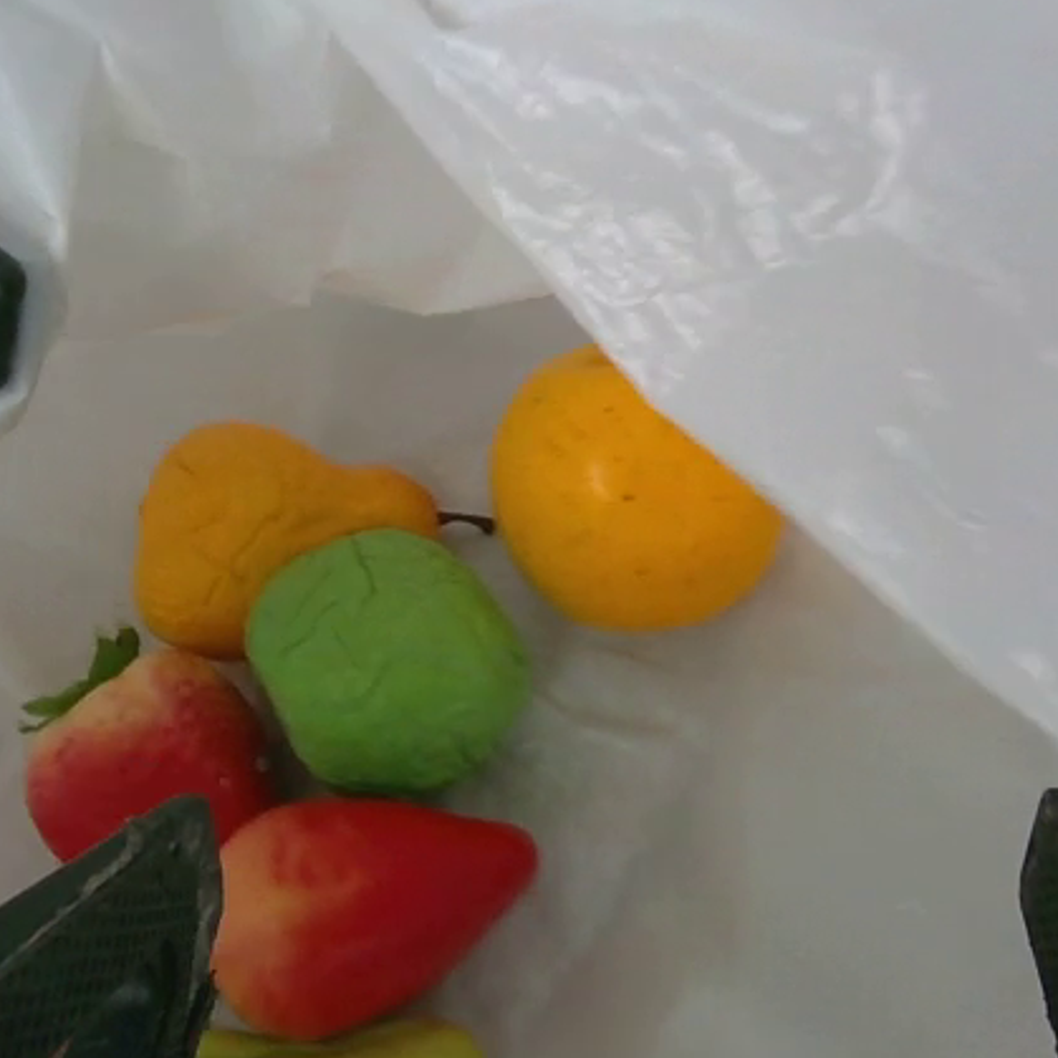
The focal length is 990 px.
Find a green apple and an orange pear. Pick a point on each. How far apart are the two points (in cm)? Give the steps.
Green apple: at (387, 660), depth ≈ 22.5 cm
Orange pear: at (253, 531), depth ≈ 25.8 cm
Gap in the image plane ≈ 5.1 cm
Depth gap = 25.8 − 22.5 = 3.3 cm
Total distance = √(gap in the image plane² + depth gap²) = √(5.1² + 3.3²) = 6.1 cm
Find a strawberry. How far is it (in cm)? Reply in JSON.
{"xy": [369, 902], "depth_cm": 20.4}
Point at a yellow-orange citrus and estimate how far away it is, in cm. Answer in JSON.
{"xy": [624, 498], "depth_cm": 22.8}
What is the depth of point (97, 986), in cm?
7.4
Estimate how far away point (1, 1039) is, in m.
0.063
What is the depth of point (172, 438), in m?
0.366
